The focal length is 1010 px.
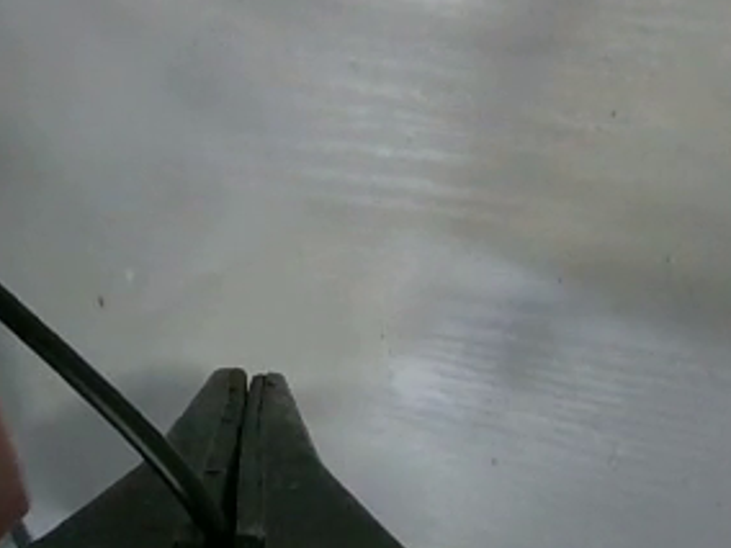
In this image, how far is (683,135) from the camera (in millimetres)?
153

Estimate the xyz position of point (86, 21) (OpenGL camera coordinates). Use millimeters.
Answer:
(-53, 48, -188)

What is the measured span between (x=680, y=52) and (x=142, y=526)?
0.105 metres

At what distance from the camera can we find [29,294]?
216 millimetres

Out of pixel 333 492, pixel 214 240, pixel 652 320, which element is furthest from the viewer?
pixel 214 240

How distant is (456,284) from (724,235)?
0.044 metres

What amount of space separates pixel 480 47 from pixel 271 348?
71mm

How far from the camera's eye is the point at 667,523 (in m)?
0.174

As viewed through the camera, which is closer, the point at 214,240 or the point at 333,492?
the point at 333,492

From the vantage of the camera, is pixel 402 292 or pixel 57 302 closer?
pixel 402 292

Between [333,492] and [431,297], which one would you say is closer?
[333,492]

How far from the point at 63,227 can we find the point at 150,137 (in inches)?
1.24

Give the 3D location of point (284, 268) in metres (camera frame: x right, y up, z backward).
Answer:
(-0.015, 0.001, -0.188)

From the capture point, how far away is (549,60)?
0.516 ft

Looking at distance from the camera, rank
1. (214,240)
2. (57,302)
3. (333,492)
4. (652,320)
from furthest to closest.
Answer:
(57,302)
(214,240)
(652,320)
(333,492)

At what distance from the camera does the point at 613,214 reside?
0.161 metres

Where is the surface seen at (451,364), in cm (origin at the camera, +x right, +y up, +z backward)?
(1.5, -1.6, -18.0)

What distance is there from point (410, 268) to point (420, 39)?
0.039 metres

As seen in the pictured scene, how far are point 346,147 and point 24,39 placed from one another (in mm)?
72

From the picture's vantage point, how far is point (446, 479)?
18.9 cm

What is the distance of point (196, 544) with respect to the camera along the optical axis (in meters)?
0.083

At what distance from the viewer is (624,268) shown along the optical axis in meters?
0.163

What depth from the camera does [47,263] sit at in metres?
0.211
